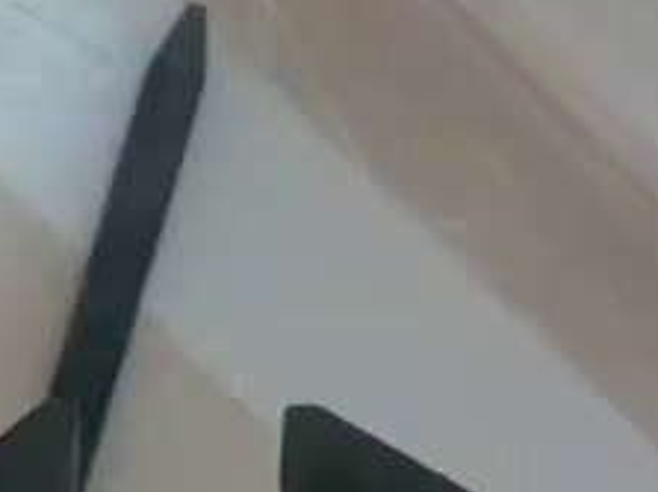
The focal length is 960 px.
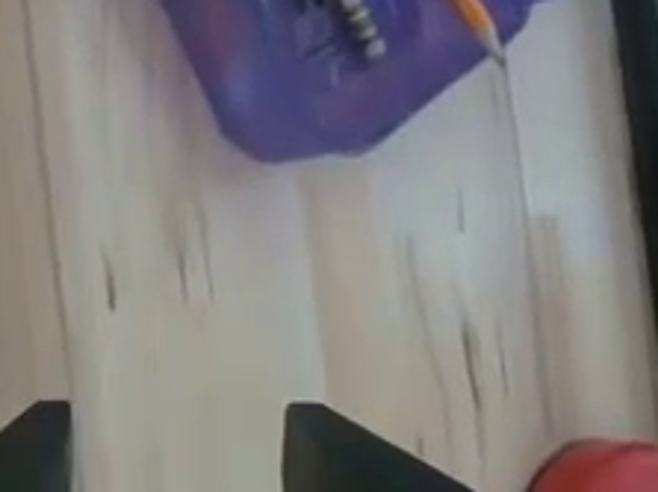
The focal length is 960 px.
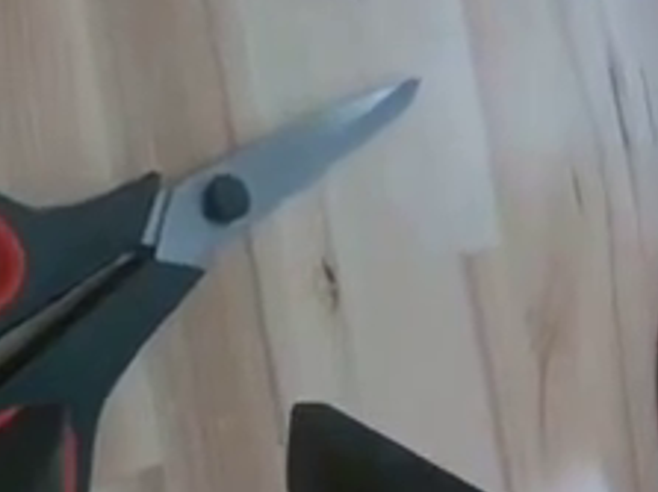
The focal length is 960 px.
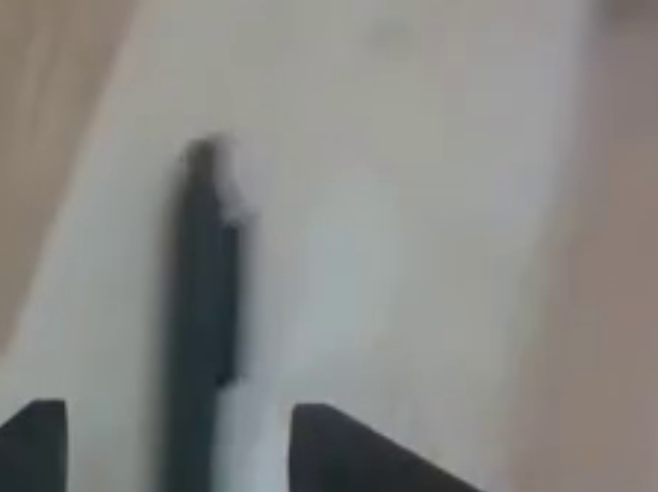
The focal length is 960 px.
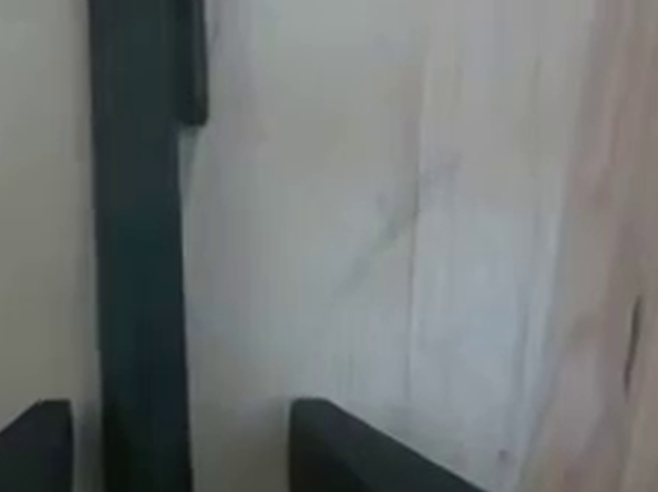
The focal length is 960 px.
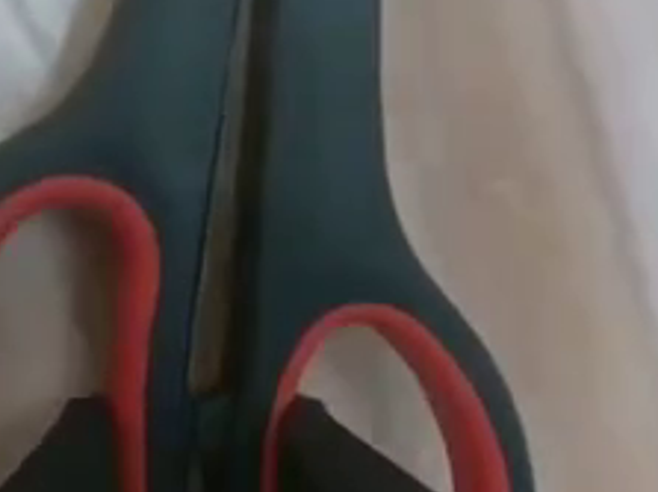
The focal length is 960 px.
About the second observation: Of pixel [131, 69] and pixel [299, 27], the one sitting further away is pixel [299, 27].
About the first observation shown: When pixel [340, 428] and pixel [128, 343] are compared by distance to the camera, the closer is pixel [340, 428].
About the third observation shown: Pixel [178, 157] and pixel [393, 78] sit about 8 centimetres from each other.
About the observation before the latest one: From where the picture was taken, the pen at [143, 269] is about 10 centimetres away.
